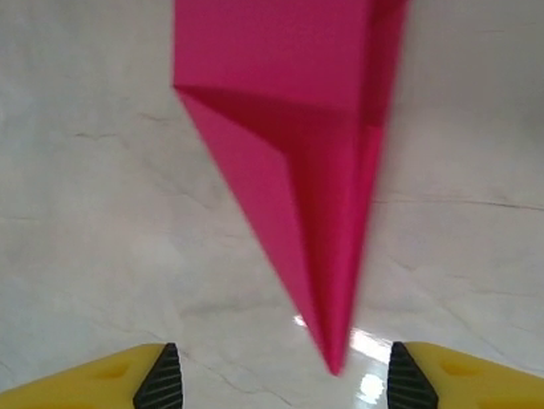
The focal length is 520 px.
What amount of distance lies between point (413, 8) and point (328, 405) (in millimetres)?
147

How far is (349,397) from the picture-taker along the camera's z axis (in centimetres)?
19.7

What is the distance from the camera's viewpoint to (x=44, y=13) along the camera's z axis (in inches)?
9.86

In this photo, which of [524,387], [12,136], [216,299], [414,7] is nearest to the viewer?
[524,387]

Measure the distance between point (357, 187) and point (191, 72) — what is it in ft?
0.277

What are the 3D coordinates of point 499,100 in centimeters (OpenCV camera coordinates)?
(7.0, -3.2, 15.8)

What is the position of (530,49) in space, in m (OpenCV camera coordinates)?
(0.077, -0.046, 0.151)

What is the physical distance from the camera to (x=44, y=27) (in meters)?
0.252

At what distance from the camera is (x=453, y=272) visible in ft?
0.565

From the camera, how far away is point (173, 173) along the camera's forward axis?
224 mm

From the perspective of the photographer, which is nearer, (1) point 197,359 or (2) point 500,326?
(2) point 500,326

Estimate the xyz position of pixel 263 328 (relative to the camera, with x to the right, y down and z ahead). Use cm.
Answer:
(-0.3, 4.9, 21.2)

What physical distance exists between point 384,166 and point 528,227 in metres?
0.049

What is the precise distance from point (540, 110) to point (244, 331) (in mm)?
137

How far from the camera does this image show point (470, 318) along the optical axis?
17.2cm

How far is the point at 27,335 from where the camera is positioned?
289mm

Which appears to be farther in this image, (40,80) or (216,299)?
(40,80)

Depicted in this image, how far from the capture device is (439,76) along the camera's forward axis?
165 mm

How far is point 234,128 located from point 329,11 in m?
0.058

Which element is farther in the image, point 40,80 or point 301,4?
point 40,80

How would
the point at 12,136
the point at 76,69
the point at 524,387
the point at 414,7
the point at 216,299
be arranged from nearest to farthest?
the point at 524,387
the point at 414,7
the point at 216,299
the point at 76,69
the point at 12,136

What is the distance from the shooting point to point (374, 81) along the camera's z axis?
176mm
